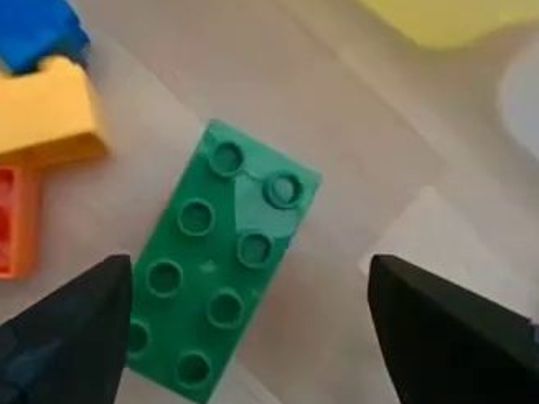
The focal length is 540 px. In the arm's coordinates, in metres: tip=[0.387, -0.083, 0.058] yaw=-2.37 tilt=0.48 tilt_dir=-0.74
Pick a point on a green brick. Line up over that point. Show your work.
Green brick: pixel (221, 259)
Going straight down, the gripper lands at: (255, 277)
Offset right in the picture ≈ -0.009 m
Offset up in the picture ≈ 0.004 m
Picture right, in the arm's axes = (cos(yaw), sin(yaw)) = (cos(-2.37), sin(-2.37)) = (-0.717, -0.697)
Picture up, in the arm's axes = (-sin(yaw), cos(yaw)) = (0.697, -0.717)
Move = offset right × picture right + offset up × picture up = -0.009 × (-0.717, -0.697) + 0.004 × (0.697, -0.717) = (0.009, 0.003) m
Target = tip + move = (0.387, -0.083) + (0.009, 0.003) = (0.396, -0.080) m
Length of the move = √(0.009² + 0.003²) = 0.009 m
Lined up before the move (within 0.02 m)? 0.009 < 0.02, so yes
